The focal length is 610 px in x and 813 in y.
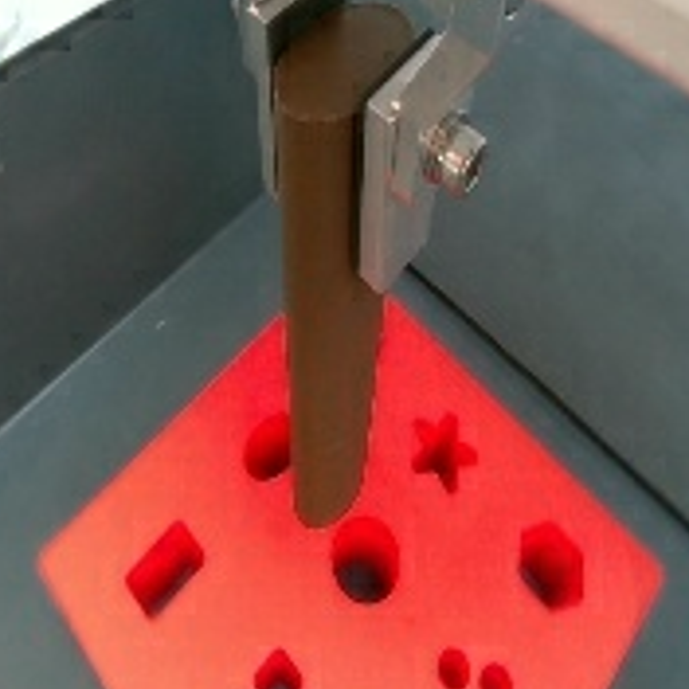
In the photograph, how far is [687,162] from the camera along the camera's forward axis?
0.379m

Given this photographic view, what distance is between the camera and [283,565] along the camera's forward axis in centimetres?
31.0

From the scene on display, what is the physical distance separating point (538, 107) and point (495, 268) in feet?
0.281

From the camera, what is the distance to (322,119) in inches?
4.47

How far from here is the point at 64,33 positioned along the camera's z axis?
0.340m

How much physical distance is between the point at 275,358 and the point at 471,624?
15.5 cm

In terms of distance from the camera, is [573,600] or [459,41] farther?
[573,600]

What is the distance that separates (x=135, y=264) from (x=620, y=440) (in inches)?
13.33

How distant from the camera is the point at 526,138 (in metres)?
0.422

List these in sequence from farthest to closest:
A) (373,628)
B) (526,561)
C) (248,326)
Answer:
(248,326) → (526,561) → (373,628)

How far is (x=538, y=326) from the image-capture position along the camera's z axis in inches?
16.67

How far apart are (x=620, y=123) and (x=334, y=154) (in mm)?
337

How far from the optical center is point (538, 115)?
16.46 inches

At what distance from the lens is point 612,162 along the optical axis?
398mm

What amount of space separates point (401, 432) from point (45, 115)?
25.0 cm

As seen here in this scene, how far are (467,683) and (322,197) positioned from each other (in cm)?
22.9

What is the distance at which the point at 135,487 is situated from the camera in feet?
1.055

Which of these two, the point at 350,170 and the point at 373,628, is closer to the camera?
the point at 350,170

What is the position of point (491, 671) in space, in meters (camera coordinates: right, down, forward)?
(0.071, 0.119, 0.300)

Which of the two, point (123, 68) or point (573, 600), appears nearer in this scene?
point (573, 600)

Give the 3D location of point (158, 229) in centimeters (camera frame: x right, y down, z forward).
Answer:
(-13.3, -6.2, 43.0)

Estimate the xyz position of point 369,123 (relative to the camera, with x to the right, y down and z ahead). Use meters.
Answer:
(0.005, -0.031, 0.114)

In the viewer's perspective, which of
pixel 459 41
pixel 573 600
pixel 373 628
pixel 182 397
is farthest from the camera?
pixel 182 397
